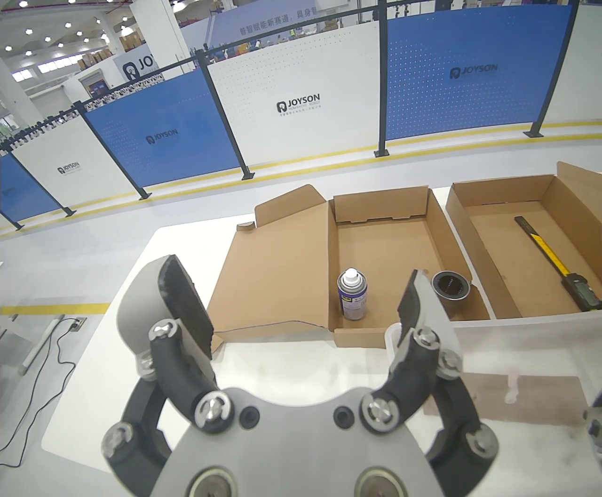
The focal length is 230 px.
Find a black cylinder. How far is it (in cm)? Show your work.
Pixel: (451, 286)
Endpoints: (441, 271), (461, 302)
Span in pixels = sqrt((461 - 441)**2 + (302 - 271)**2) = 37 px
Physical span ~ 5.2 cm
Distance = focal length * physical span / span in pixels = 230 * 5.2 / 37 = 32.3 cm
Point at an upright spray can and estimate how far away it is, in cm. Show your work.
Pixel: (352, 299)
Endpoints: (337, 294), (367, 294)
Span in pixels = 367 - 337 = 30 px
Physical span ~ 4.4 cm
Distance = focal length * physical span / span in pixels = 230 * 4.4 / 30 = 33.7 cm
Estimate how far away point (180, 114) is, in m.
2.143
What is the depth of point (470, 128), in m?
2.069
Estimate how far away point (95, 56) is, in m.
2.151
